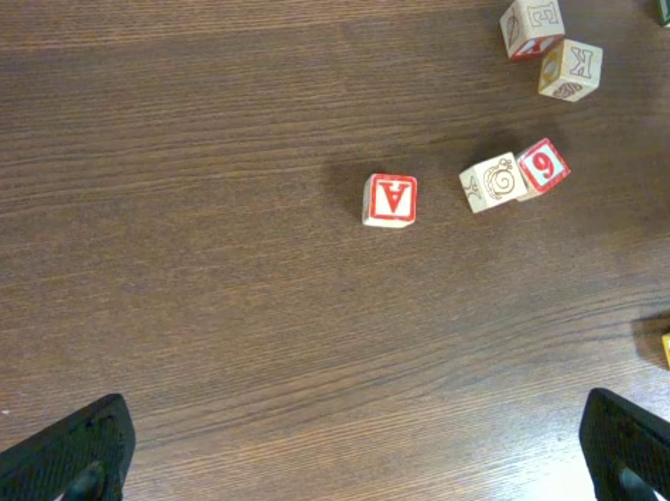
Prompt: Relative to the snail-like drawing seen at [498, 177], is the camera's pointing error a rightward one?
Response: no

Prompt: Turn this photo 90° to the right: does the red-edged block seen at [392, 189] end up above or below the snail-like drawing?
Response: above

